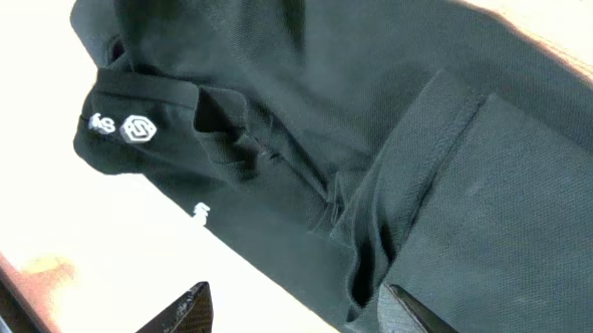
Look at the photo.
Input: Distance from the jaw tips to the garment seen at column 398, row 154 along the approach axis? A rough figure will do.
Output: 6 centimeters more.
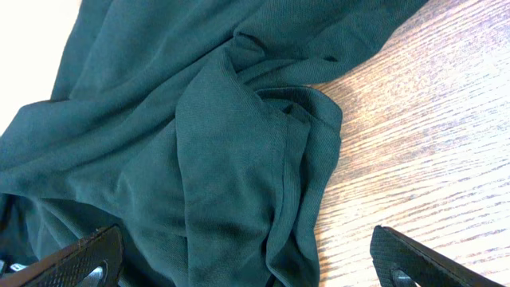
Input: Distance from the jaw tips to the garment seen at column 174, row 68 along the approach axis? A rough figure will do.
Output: 14 centimeters more.
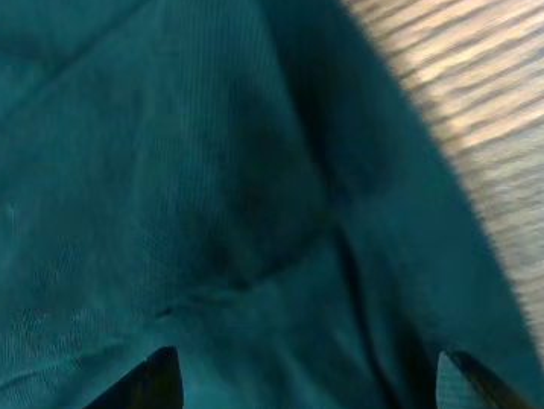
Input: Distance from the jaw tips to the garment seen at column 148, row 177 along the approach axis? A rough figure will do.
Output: 4 centimeters more.
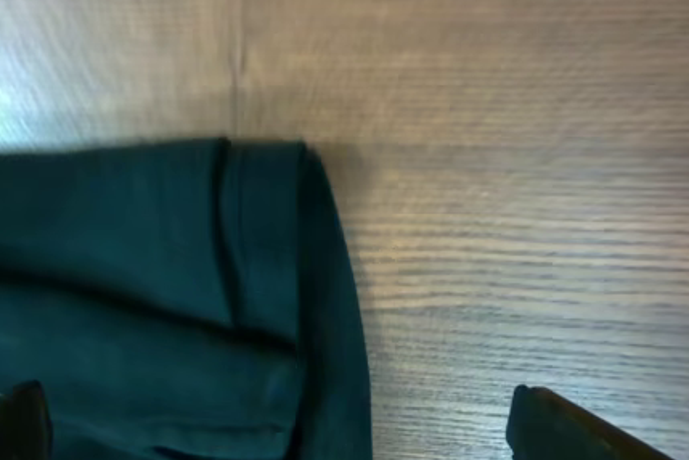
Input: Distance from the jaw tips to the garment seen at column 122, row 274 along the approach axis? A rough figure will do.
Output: 7 centimeters more.
